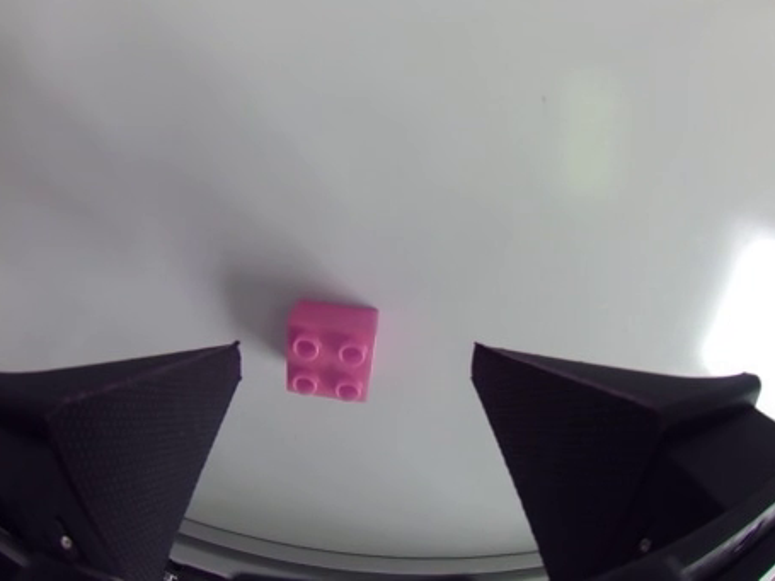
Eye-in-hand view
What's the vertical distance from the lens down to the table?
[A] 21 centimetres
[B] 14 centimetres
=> [B]
